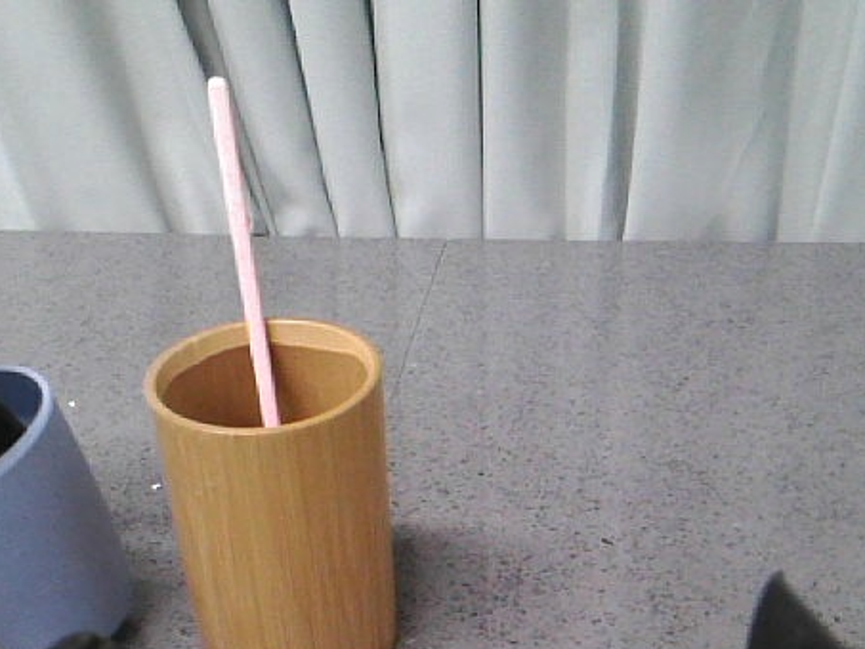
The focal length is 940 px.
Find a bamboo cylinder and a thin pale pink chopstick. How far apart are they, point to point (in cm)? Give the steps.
Bamboo cylinder: at (283, 506), depth: about 31.0 cm
Thin pale pink chopstick: at (218, 90), depth: about 32.1 cm
Offset in the image plane: about 14.2 cm
Depth offset = 32.1 - 31.0 = 1.1 cm
Straight-line distance = sqrt(offset in the image plane^2 + depth offset^2) = sqrt(14.2^2 + 1.1^2) = 14.2 cm
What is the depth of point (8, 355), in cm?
62.2
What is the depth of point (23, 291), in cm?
70.6
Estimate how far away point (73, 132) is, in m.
0.753
